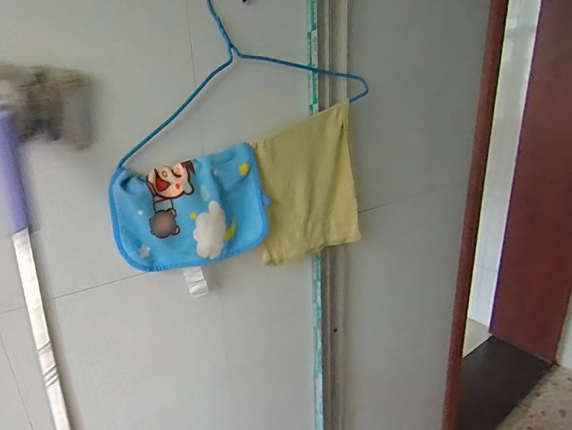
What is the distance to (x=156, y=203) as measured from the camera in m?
0.498

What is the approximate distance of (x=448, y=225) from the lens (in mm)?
1123

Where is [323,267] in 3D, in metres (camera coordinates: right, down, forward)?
(0.081, 0.113, 0.737)

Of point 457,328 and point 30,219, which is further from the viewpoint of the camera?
point 457,328

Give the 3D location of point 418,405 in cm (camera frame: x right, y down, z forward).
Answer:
(51.2, 73.3, 133.0)

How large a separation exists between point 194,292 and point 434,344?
3.379 feet

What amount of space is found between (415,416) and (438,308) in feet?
1.525

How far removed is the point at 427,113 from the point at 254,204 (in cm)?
80.3

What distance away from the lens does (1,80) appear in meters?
0.372

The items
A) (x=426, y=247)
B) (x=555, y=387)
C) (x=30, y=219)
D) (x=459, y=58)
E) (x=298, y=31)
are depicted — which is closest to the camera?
(x=30, y=219)

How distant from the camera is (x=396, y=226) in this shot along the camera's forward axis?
132.4 cm

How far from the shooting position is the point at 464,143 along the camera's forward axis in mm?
1010

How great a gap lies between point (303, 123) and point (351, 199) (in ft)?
0.577

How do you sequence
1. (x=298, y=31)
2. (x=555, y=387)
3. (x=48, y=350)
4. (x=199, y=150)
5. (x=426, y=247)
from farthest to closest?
1. (x=555, y=387)
2. (x=426, y=247)
3. (x=298, y=31)
4. (x=199, y=150)
5. (x=48, y=350)

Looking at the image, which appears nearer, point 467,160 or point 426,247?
point 467,160

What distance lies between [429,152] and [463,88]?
22.1 cm

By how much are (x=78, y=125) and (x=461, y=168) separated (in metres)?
0.988

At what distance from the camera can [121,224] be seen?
49.3 centimetres

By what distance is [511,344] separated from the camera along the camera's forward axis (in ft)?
7.238

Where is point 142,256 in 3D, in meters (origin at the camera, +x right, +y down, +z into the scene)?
(-0.215, 0.062, 0.518)

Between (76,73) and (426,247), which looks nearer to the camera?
(76,73)

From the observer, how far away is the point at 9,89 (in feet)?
1.232

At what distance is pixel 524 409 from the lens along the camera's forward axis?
6.000 feet
